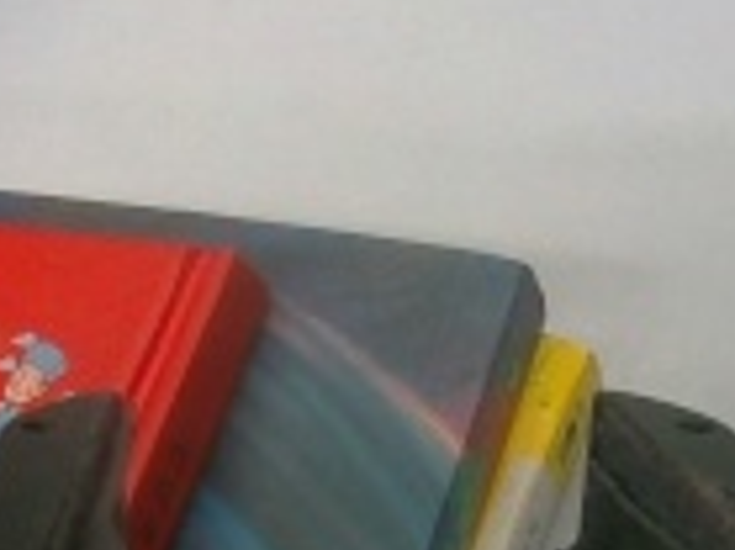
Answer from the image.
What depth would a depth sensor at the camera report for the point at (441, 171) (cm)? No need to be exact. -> Depth: 23 cm.
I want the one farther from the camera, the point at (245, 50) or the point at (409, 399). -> I think the point at (245, 50).
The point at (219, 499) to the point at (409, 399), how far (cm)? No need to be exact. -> They're about 3 cm apart.
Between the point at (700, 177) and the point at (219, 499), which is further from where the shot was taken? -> It's the point at (700, 177).
